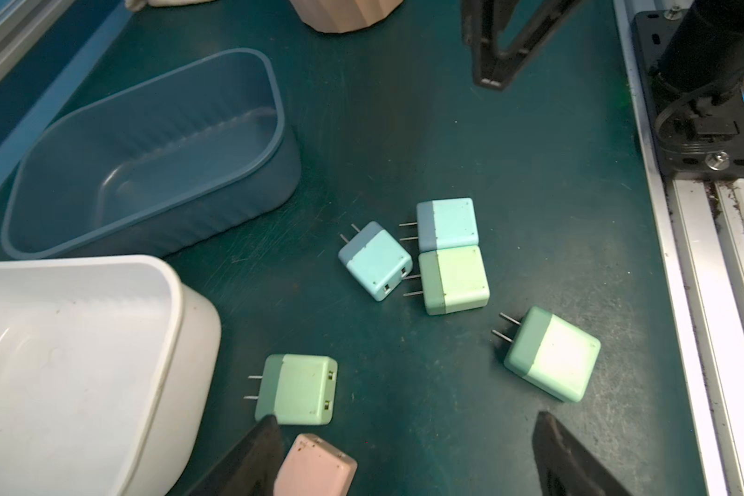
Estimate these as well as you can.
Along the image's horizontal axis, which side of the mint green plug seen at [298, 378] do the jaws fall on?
right
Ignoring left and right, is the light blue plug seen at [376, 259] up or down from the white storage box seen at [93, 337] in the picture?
up
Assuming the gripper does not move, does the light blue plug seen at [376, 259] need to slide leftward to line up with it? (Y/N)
N
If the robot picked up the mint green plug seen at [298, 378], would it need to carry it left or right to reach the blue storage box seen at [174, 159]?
left
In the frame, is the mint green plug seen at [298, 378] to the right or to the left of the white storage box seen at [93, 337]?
right
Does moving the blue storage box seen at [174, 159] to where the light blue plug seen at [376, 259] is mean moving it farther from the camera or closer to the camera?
closer
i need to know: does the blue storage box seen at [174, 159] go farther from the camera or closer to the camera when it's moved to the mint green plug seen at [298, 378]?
closer
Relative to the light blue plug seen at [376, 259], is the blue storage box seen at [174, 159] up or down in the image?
up
